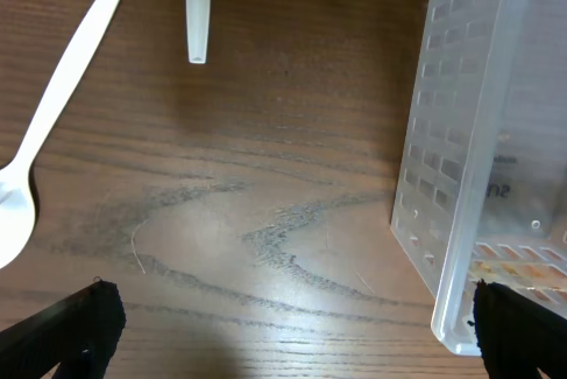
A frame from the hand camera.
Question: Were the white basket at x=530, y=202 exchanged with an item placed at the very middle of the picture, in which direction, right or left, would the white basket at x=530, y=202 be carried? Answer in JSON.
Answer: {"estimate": "left"}

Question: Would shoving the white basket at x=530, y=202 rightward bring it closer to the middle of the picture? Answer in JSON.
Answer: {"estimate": "no"}

